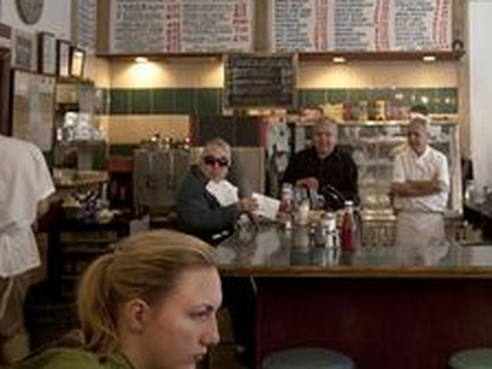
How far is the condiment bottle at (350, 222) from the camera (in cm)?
393.2
